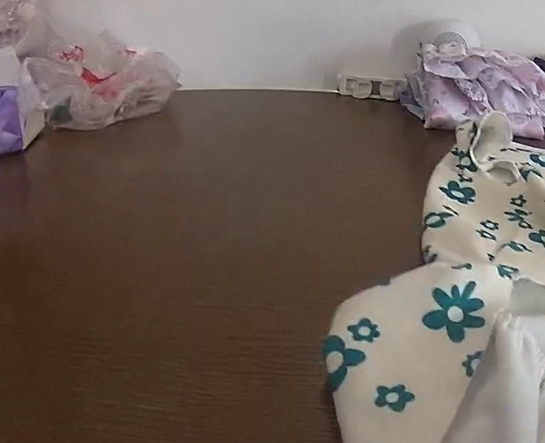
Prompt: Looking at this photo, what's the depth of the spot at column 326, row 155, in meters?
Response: Somewhere near 0.515 meters.

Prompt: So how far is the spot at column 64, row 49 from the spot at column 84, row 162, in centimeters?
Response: Straight line: 34.3 centimeters.

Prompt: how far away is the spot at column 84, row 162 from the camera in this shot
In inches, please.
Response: Somewhere near 21.0 inches.

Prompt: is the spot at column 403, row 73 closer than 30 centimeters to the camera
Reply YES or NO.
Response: NO

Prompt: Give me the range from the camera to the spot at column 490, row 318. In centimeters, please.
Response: Around 21.0 centimeters.

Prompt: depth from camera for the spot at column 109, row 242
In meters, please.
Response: 0.366 meters or so.

